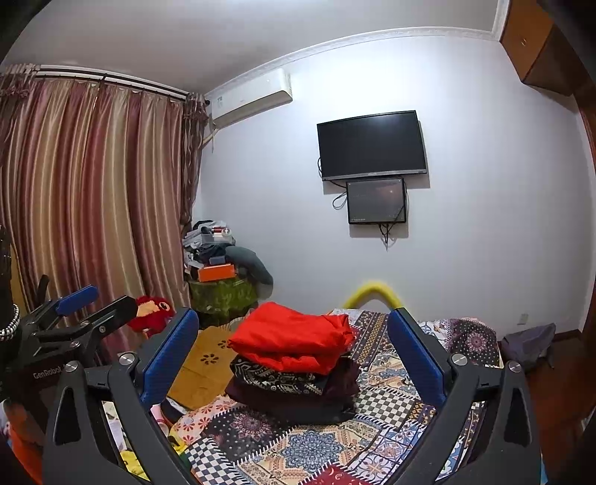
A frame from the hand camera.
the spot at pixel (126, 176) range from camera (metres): 1.448
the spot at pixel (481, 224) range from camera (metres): 1.120
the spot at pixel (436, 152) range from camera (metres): 1.202
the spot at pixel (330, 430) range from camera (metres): 0.403
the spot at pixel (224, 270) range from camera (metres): 1.638
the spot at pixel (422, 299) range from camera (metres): 1.391
